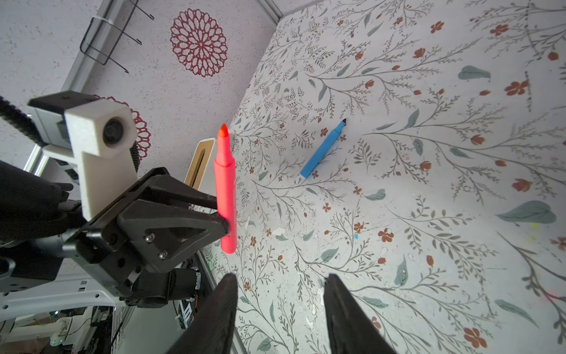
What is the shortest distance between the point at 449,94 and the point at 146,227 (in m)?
0.357

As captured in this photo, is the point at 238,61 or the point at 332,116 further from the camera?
the point at 238,61

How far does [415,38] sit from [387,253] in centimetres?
30.5

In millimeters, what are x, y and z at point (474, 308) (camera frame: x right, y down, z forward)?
(177, 117, 181)

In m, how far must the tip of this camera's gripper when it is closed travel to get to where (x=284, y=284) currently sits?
0.261

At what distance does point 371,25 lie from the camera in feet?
1.236

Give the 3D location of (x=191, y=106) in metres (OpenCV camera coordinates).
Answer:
(-0.295, -0.202, 0.652)

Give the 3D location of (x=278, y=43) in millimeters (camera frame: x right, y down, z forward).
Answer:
(-8, -371, 610)

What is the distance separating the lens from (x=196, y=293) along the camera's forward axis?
46.1 cm

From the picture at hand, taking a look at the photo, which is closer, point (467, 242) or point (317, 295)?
point (467, 242)

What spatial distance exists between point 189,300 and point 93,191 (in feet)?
1.402

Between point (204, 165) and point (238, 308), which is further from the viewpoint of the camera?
point (204, 165)

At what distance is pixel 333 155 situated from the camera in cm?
34.1

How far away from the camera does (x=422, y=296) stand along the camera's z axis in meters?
0.207

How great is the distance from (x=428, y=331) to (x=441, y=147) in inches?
7.37

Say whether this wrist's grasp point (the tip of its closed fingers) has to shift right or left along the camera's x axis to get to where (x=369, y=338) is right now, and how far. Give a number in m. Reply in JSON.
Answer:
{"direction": "right", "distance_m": 0.027}

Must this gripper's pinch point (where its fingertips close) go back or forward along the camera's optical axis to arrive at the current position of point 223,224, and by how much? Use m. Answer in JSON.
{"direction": "forward", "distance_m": 0.065}

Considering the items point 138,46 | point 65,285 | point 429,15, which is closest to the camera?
point 429,15

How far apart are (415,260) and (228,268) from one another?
357 mm

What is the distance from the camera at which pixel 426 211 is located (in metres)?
0.228

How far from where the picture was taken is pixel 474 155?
0.215 metres

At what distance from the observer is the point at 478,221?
197mm

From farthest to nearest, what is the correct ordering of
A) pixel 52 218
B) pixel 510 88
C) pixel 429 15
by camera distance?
pixel 429 15 > pixel 510 88 > pixel 52 218

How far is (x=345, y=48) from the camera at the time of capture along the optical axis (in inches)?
15.93

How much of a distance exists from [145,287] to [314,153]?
396 mm

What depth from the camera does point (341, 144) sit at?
0.337 meters

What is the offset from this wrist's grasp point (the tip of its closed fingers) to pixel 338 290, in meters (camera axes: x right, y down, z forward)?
(0.024, -0.006, -0.015)
